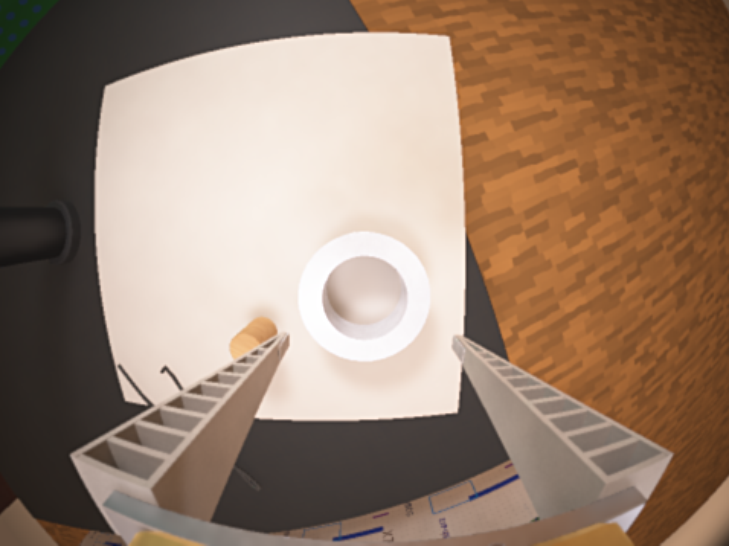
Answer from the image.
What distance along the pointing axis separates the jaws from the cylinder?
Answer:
about 10.7 cm
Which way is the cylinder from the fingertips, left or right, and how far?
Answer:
10.3 cm left
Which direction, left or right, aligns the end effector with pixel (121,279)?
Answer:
left
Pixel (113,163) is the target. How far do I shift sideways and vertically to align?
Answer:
31.7 cm left and 14.5 cm up
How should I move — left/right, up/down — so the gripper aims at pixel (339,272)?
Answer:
2.9 cm left and 0.8 cm up
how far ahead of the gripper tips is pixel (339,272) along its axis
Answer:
about 16.7 cm
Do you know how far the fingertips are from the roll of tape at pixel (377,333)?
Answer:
about 14.0 cm
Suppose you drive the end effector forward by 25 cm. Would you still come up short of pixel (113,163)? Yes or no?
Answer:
no
